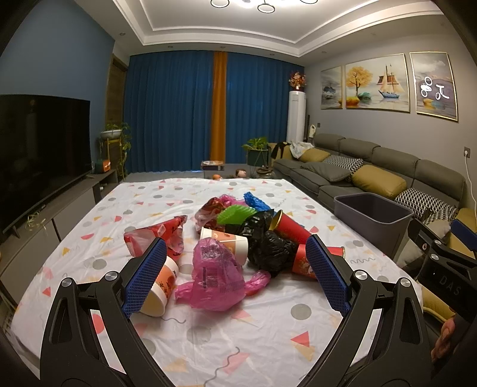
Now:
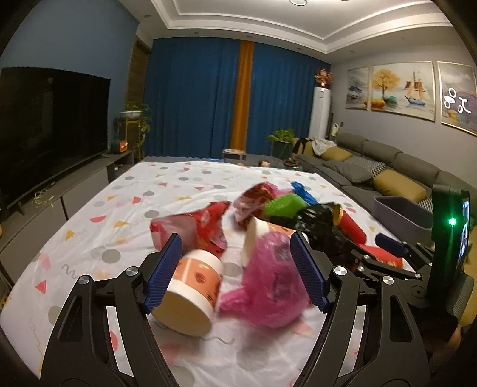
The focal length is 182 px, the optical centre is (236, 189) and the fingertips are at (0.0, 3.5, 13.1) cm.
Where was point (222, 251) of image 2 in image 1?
[179, 255]
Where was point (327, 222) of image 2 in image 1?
[262, 227]
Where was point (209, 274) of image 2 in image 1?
[164, 271]
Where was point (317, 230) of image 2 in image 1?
[255, 235]
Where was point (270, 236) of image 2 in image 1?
[203, 240]
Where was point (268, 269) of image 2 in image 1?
[198, 265]
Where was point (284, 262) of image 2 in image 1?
[209, 259]
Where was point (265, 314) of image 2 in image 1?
[200, 298]
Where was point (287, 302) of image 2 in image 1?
[215, 289]
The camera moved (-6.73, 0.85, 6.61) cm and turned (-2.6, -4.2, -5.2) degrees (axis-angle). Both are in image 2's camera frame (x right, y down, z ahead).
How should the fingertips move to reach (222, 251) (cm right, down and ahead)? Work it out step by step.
Match in image 1: (179, 255)
Lens distortion: too large to triangulate
Depth: about 22.6 cm
Right of the camera: about -1.8 cm
Down from the camera: about 8.1 cm
From the fingertips = (right, down, depth) - fingertips = (-1.8, 8.1, 22.6) - (0.0, 3.5, 13.1) = (-1.8, 4.6, 9.5) cm
Between the fingers? no
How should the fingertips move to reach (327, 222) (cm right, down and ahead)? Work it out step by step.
Match in image 1: (262, 227)
Lens distortion: too large to triangulate
Depth: about 24.7 cm
Right of the camera: about 13.8 cm
Down from the camera: about 5.0 cm
From the fingertips = (right, down, depth) - fingertips = (13.8, 5.0, 24.7) - (0.0, 3.5, 13.1) = (13.8, 1.5, 11.6) cm
Between the fingers? no
